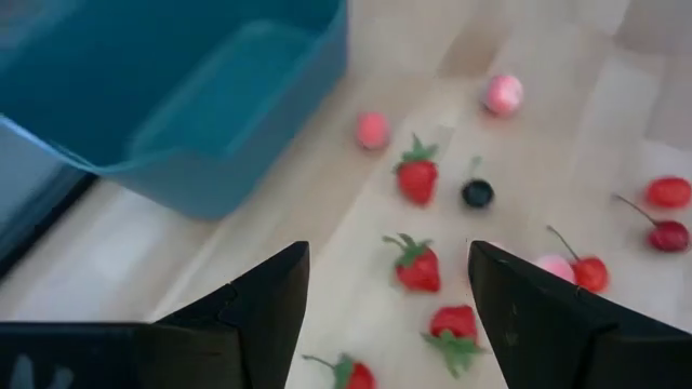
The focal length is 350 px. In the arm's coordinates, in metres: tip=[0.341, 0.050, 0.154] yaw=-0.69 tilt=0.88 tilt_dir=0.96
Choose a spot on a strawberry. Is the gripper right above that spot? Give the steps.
Strawberry: at (416, 268)
Going straight down, the gripper lands at: (386, 339)
Error right in the image ≈ 0.023 m
Error up in the image ≈ 0.041 m
Image right, in the arm's axes = (cos(yaw), sin(yaw)) = (cos(-0.69), sin(-0.69)) = (0.771, -0.637)
Image up, in the arm's axes = (-sin(yaw), cos(yaw)) = (0.637, 0.771)
Move = error right · image right + error up · image up = 0.023 · (0.771, -0.637) + 0.041 · (0.637, 0.771) = (0.044, 0.017) m
Goal = tip + move = (0.341, 0.050) + (0.044, 0.017) = (0.385, 0.067) m
Length of the move = √(0.044² + 0.017²) = 0.047 m
Lined up (within 0.02 m)? 0.047 ≥ 0.02, so no
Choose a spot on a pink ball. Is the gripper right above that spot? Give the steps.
Pink ball: at (503, 98)
Going straight down, the gripper lands at: (386, 339)
Error right in the image ≈ 0.111 m
Error up in the image ≈ 0.189 m
Image right, in the arm's axes = (cos(yaw), sin(yaw)) = (cos(-0.69), sin(-0.69)) = (0.771, -0.637)
Image up, in the arm's axes = (-sin(yaw), cos(yaw)) = (0.637, 0.771)
Move = error right · image right + error up · image up = 0.111 · (0.771, -0.637) + 0.189 · (0.637, 0.771) = (0.206, 0.075) m
Goal = tip + move = (0.341, 0.050) + (0.206, 0.075) = (0.547, 0.125) m
Length of the move = √(0.206² + 0.075²) = 0.219 m
Lined up (within 0.02 m)? 0.219 ≥ 0.02, so no
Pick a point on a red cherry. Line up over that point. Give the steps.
Red cherry: at (668, 189)
Going straight down, the gripper lands at: (386, 339)
Error right in the image ≈ 0.209 m
Error up in the image ≈ 0.094 m
Image right, in the arm's axes = (cos(yaw), sin(yaw)) = (cos(-0.69), sin(-0.69)) = (0.771, -0.637)
Image up, in the arm's axes = (-sin(yaw), cos(yaw)) = (0.637, 0.771)
Move = error right · image right + error up · image up = 0.209 · (0.771, -0.637) + 0.094 · (0.637, 0.771) = (0.221, -0.061) m
Goal = tip + move = (0.341, 0.050) + (0.221, -0.061) = (0.562, -0.011) m
Length of the move = √(0.221² + (-0.061)²) = 0.229 m
Already lined up (within 0.02 m)? 0.229 ≥ 0.02, so no
